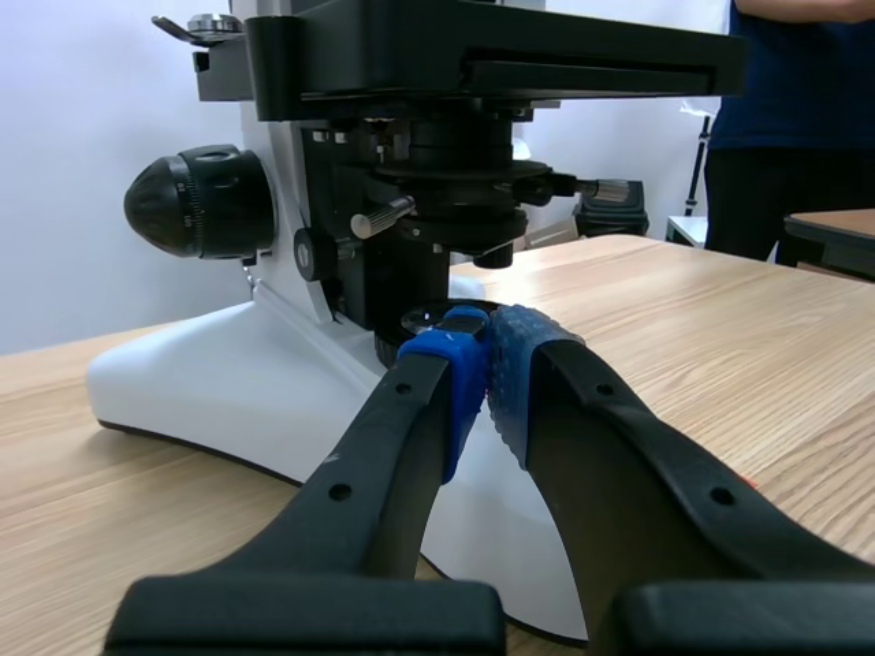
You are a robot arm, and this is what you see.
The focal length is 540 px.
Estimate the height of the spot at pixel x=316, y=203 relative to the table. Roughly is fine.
~13 centimeters
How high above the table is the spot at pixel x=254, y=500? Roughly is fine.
~0 centimeters
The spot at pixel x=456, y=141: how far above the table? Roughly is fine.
~15 centimeters
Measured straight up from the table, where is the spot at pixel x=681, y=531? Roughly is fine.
~12 centimeters
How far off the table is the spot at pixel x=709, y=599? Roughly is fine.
~13 centimeters
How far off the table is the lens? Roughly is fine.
~17 centimeters
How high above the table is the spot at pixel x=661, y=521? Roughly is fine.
~12 centimeters
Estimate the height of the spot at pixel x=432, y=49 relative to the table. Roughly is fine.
~18 centimeters
